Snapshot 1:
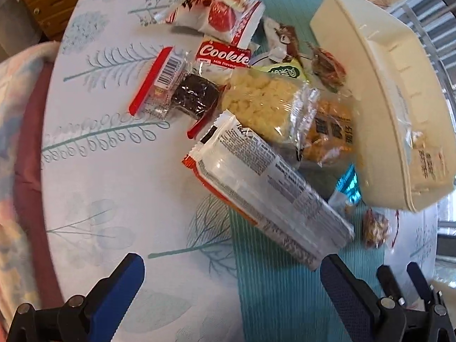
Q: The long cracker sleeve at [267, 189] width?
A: 5.8 centimetres
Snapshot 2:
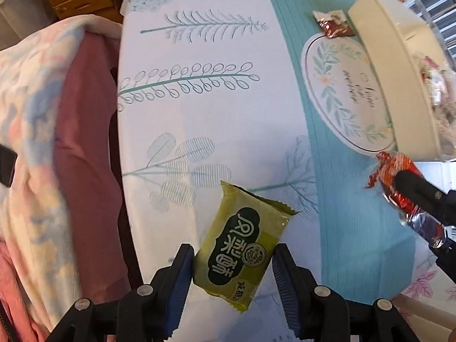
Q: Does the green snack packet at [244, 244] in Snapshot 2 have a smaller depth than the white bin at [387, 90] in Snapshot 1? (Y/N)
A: Y
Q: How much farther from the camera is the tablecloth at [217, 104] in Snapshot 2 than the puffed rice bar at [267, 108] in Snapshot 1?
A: 3.9 centimetres
